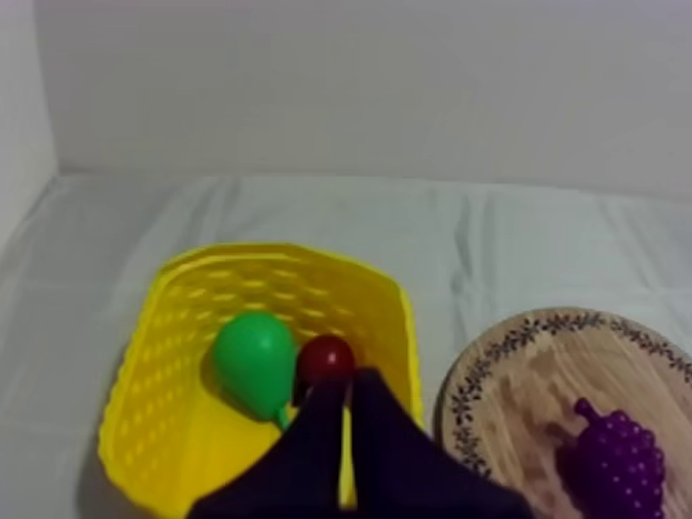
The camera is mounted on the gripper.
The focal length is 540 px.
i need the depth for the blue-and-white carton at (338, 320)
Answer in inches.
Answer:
No blue-and-white carton in view, so I can't say.
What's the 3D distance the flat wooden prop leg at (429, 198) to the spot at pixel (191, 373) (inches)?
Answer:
This photo doesn't show any flat wooden prop leg.
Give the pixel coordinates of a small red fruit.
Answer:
(322, 362)
